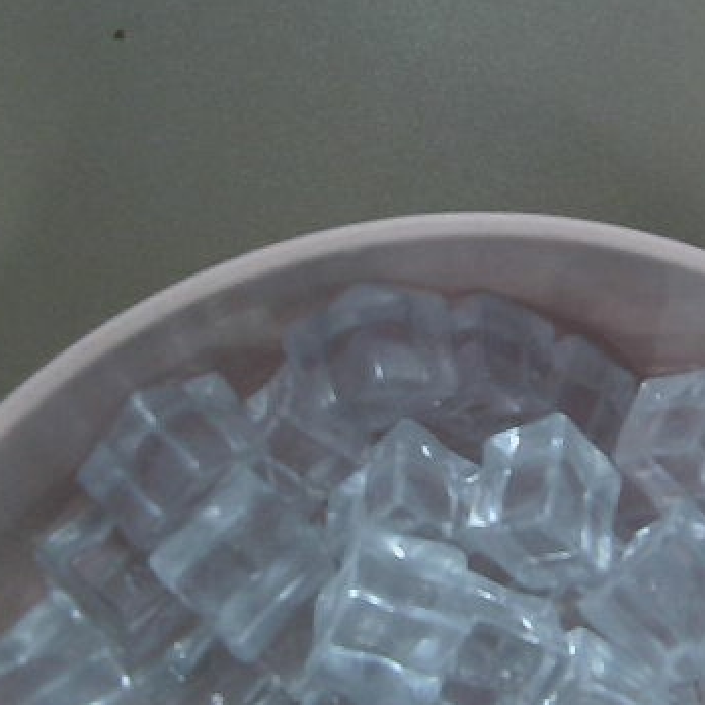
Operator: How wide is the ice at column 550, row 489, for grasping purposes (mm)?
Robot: 26
